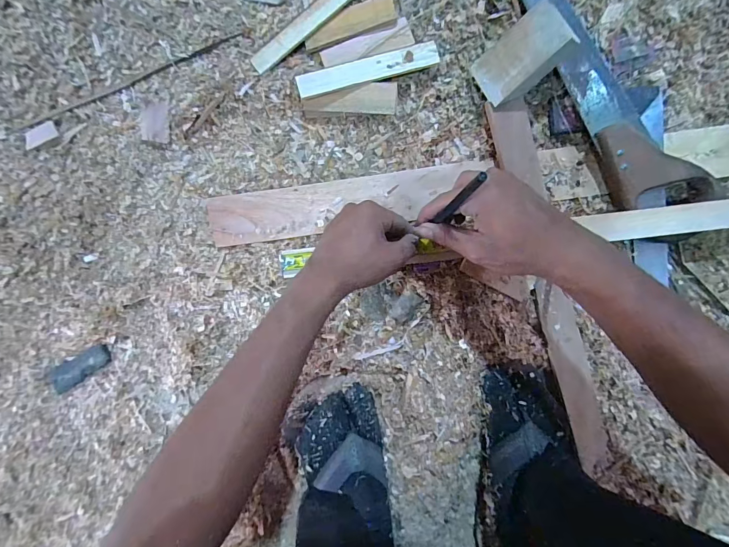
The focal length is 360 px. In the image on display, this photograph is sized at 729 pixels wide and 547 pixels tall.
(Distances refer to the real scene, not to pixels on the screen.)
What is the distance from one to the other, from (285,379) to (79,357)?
0.993ft

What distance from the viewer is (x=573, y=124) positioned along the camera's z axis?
0.388 meters

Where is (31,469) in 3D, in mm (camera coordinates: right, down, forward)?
(-394, 232, 420)

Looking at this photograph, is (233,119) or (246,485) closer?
(246,485)

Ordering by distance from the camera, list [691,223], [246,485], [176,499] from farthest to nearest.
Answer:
[691,223]
[246,485]
[176,499]

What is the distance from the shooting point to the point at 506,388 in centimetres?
41.2

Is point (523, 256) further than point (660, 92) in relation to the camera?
No

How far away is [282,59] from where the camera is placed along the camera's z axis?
393 millimetres

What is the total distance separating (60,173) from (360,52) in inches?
14.30

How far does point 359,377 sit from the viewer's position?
423 mm

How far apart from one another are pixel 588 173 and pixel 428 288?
22.2 cm

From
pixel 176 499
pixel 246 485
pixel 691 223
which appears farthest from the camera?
pixel 691 223

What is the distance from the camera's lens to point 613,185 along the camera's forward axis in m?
0.388

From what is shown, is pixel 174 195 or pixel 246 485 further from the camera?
pixel 174 195

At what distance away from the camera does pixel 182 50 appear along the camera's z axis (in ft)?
1.303

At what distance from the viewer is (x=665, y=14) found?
14.89 inches

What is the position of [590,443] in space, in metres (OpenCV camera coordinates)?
(0.271, 0.204, 0.427)

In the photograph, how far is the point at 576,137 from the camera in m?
0.396

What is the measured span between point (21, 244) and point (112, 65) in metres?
0.227

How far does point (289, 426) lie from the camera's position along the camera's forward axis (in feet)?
1.368

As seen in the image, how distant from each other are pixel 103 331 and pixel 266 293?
194 millimetres

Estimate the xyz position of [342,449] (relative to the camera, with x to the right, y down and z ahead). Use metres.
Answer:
(-0.025, 0.199, 0.401)

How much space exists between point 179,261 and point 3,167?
0.720 ft
